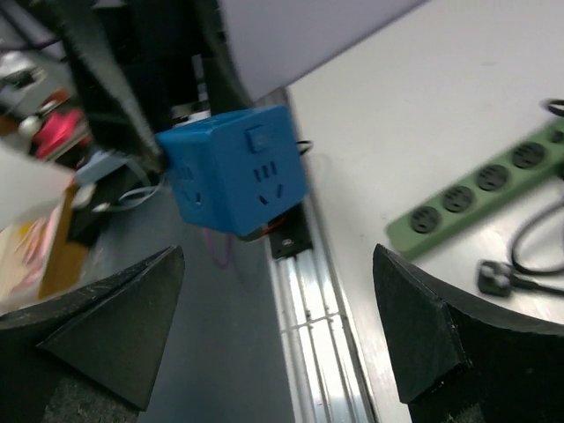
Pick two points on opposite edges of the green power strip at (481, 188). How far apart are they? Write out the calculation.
Actual span ≈ 5.0 cm
Edges: (471, 172), (494, 209)
Span in the image = √((494 − 471)² + (209 − 172)²) = 44 px
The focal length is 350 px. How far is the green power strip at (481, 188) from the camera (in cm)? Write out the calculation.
Distance from the camera = focal length × actual span ÷ span in the image = 350 × 5.0 ÷ 44 = 39.8 cm
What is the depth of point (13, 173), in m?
1.303
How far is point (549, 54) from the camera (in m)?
0.468
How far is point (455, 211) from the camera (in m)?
0.405
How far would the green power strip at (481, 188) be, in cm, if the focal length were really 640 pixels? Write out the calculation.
Distance from the camera = focal length × actual span ÷ span in the image = 640 × 5.0 ÷ 44 = 72.7 cm
